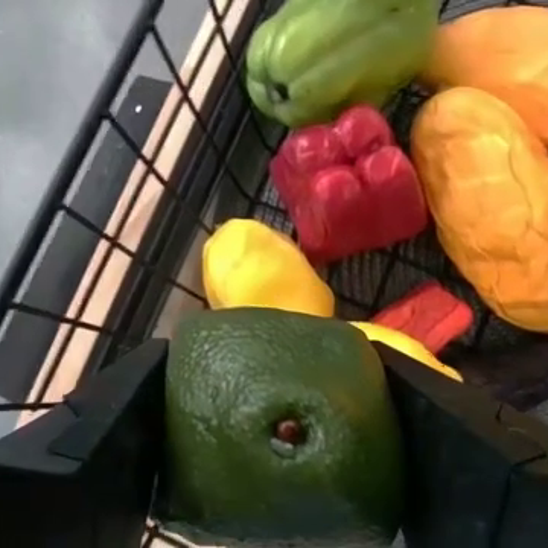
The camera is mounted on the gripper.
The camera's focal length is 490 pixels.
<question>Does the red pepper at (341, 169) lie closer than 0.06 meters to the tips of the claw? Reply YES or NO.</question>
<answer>NO</answer>
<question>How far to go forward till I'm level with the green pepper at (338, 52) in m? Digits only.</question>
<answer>0.102</answer>
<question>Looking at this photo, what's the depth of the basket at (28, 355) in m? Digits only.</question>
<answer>0.248</answer>
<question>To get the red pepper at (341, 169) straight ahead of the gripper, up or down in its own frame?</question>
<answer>up</answer>
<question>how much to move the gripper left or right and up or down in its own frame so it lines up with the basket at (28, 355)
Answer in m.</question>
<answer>0.112 to the left, 0.066 down</answer>
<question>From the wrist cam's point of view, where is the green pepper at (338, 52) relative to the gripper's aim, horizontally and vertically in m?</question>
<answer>0.030 to the right, 0.072 up</answer>
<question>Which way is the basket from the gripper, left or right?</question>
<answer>left</answer>
